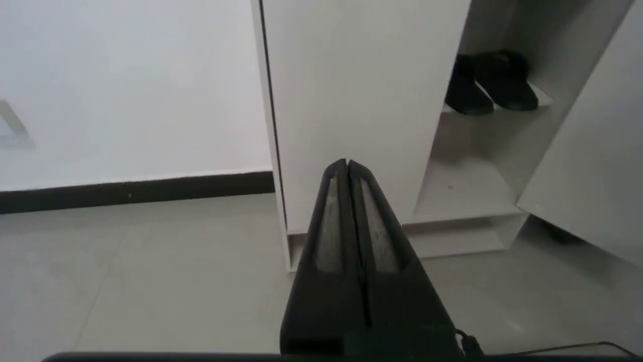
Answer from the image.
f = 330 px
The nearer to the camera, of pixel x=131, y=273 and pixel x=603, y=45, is pixel x=603, y=45.
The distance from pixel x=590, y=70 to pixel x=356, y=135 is 13.9 inches.
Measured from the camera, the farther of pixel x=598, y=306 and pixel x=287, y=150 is pixel x=598, y=306.
